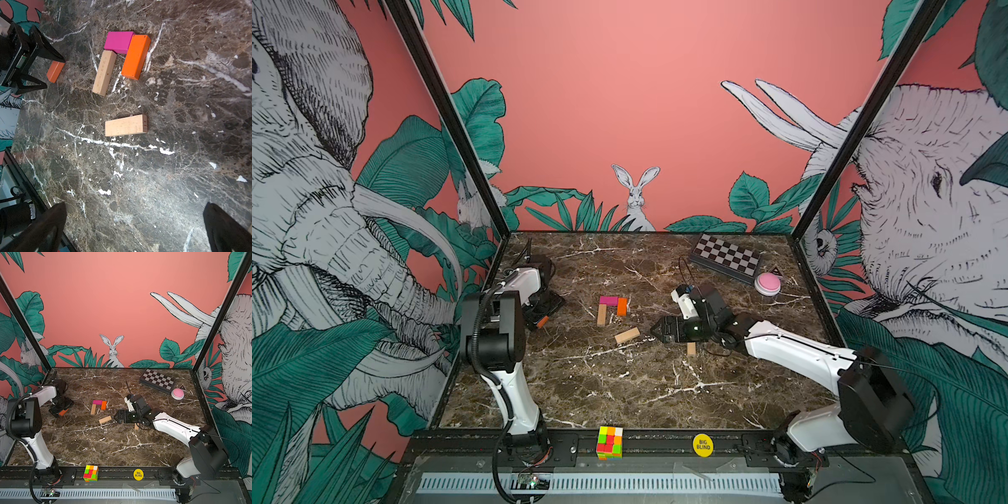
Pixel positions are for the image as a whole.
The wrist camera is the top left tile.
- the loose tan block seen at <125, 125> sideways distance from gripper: left 1.4cm
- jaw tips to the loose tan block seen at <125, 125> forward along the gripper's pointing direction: 13.8cm
